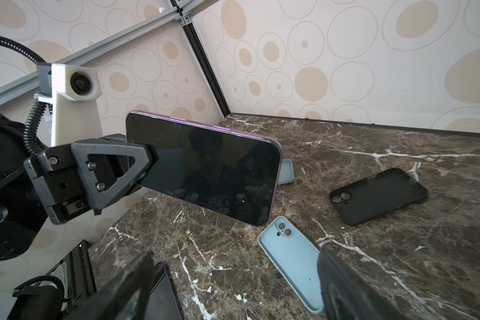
1. Given the gripper's current pointing direction, how far ahead of the fingertips is the blue case at 293,254? Answer in m. Leave out the unit.
0.161
2. Which way is the phone at 216,166 from the fingertips, left or right, and how far? Answer in m. Leave out the unit. Count right as positive.
-0.014
3. Tell me the up/down offset of the phone at 216,166 relative to the end effector's line of sight in the wrist image. Answer in m. Leave out the unit. Positive means up.
+0.012
4. What's the lateral misalignment of the blue case at 293,254 relative to the jaws? Answer in m. Leave out the unit. Positive means right.
+0.108
5. gripper pushed 0.04 m where it points... still short of the phone at 216,166? Write 1 for yes and 0 for no.
1
